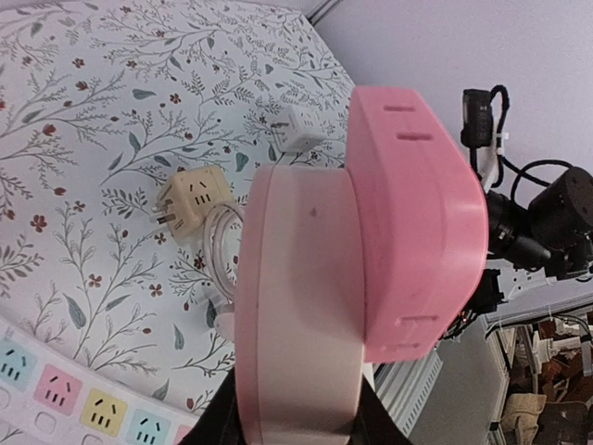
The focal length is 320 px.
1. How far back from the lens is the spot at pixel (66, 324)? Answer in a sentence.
It's 0.222 m away.
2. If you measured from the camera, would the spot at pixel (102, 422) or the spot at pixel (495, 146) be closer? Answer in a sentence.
It's the spot at pixel (102, 422).
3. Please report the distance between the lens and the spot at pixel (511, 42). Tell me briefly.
Somewhere near 0.501 m.
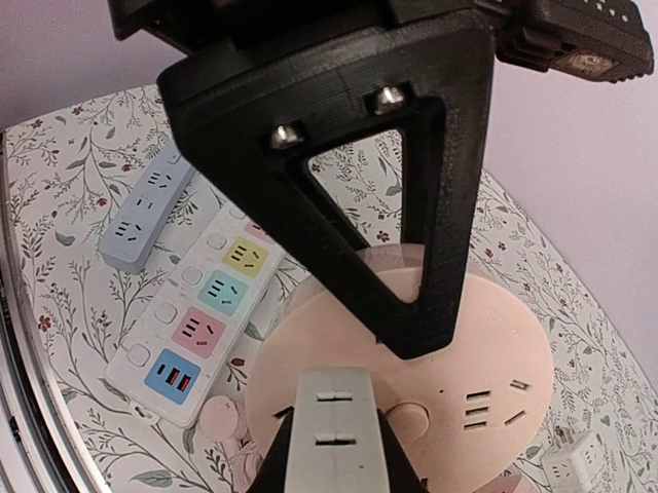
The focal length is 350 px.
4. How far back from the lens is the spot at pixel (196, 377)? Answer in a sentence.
It's 0.237 m away.
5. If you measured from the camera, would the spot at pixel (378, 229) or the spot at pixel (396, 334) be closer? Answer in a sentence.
It's the spot at pixel (396, 334).
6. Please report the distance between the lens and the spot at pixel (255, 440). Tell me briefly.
Somewhere near 0.101 m.
